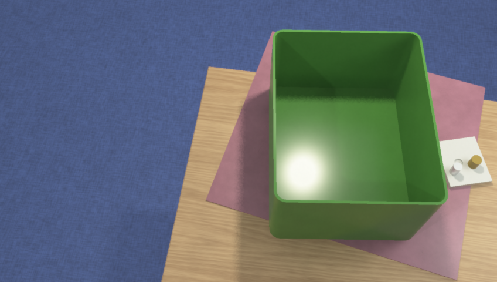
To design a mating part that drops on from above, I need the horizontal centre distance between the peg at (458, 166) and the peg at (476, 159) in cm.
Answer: Roughly 4.5 centimeters.
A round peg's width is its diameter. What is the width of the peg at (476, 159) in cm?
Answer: Roughly 2.1 centimeters.
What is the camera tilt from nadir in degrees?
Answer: Roughly 28°.
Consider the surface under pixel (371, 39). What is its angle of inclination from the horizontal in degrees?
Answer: Roughly 90°.
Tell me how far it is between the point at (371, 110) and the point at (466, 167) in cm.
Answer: Roughly 22.5 centimeters.
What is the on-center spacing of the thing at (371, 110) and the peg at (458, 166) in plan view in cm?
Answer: Roughly 23.6 centimeters.
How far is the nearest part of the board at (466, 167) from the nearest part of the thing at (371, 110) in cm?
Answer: Roughly 6.5 centimeters.
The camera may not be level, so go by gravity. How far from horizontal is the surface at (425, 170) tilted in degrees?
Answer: Roughly 90°.
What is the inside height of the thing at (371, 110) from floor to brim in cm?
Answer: Roughly 18.9 centimeters.
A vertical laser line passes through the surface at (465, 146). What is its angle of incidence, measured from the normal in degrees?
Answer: Roughly 0°.
